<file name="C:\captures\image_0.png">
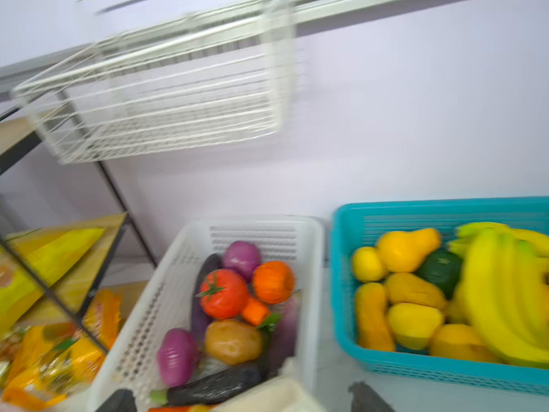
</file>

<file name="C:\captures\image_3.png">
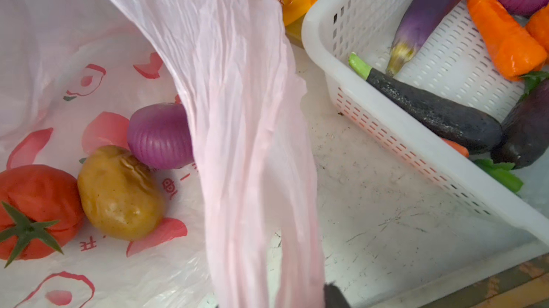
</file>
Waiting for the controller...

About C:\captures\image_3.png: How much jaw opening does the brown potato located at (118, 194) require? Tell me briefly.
8.6 centimetres or so.
